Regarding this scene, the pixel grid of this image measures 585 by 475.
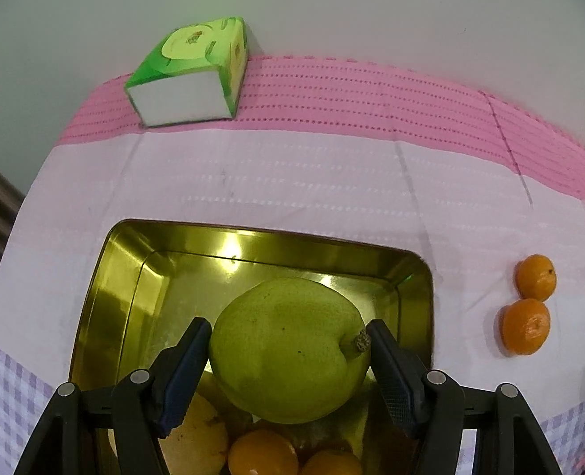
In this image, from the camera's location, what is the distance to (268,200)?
0.628 feet

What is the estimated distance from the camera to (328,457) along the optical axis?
102 millimetres

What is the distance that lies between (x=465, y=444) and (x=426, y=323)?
0.110 metres

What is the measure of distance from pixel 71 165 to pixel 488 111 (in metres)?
0.489

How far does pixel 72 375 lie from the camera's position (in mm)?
92

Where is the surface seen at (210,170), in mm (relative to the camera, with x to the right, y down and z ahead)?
(-64, -53, 205)

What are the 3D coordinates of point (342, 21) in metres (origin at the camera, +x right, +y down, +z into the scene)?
(0.057, -0.244, 0.234)

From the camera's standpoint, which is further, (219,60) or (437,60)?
(437,60)

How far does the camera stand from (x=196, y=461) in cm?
8.6

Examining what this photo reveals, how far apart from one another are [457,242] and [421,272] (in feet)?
0.270

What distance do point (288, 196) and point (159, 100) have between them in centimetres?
15.0

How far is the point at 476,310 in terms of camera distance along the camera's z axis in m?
0.154

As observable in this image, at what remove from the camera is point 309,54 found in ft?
0.917

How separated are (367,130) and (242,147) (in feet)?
0.358

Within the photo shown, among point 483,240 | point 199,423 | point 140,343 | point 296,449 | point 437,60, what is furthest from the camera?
point 437,60

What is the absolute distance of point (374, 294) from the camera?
161 millimetres

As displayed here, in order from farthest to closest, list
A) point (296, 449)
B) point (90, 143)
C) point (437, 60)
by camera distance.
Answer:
point (437, 60) > point (90, 143) > point (296, 449)

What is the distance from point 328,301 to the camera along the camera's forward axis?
0.093 meters

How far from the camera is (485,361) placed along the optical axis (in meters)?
0.138

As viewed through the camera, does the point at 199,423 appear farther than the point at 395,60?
No

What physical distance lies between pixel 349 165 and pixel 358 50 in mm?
182

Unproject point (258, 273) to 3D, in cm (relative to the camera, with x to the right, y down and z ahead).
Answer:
(-2.1, 2.2, 16.7)
